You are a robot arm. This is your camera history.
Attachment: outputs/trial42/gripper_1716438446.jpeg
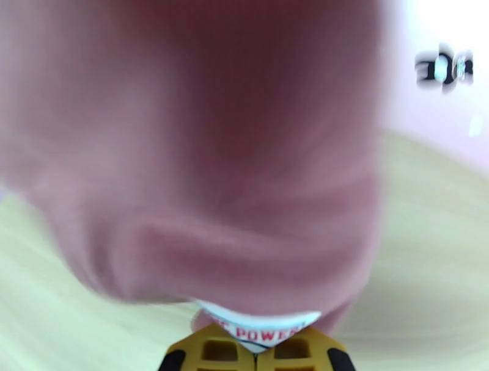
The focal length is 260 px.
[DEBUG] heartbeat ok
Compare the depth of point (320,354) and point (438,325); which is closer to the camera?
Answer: Point (320,354), I think.
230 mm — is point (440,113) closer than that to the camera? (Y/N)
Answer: N
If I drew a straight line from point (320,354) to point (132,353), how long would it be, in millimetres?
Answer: ~263 mm
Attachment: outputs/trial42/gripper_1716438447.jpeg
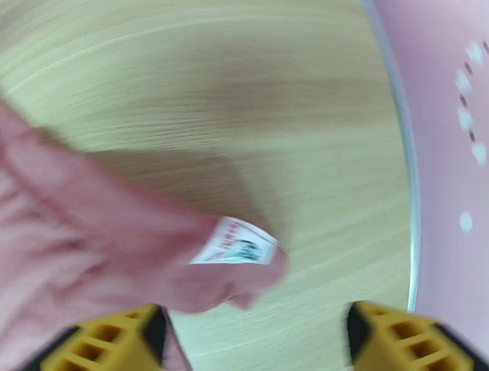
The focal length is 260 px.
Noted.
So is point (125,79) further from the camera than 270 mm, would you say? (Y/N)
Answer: N
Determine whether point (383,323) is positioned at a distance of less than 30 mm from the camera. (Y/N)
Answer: N
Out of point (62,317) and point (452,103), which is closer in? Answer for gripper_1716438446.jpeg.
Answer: Looks like point (62,317).
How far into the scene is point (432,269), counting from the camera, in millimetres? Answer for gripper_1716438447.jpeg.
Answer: The camera is 302 mm from point (432,269).
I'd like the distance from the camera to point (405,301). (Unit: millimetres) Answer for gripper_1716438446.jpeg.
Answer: About 285 mm.
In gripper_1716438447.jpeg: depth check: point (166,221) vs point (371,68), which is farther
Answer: My answer is point (371,68).
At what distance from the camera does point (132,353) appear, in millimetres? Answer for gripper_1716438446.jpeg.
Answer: Point (132,353) sits about 220 mm away.
